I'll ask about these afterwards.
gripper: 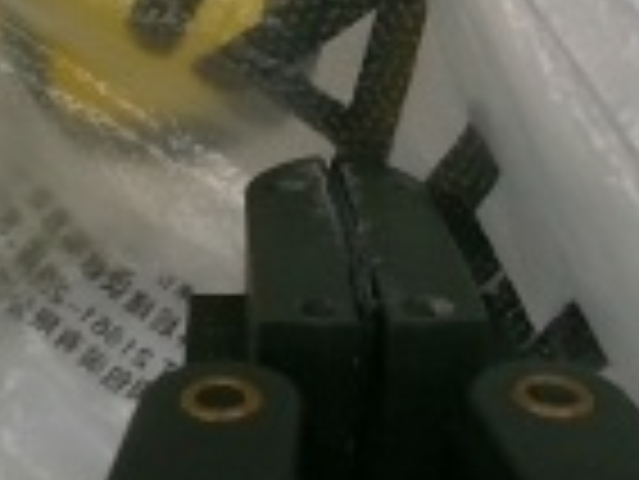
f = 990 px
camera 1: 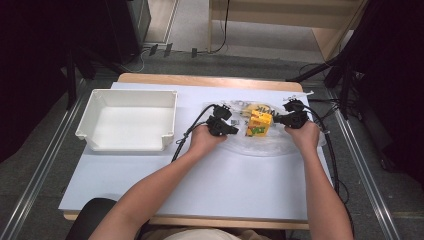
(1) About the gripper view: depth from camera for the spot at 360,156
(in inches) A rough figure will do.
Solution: 4
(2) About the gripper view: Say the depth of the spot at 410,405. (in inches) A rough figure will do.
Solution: 3
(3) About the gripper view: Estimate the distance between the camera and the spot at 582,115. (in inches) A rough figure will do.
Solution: 4
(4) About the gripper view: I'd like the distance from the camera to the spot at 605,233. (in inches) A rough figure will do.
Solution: 4
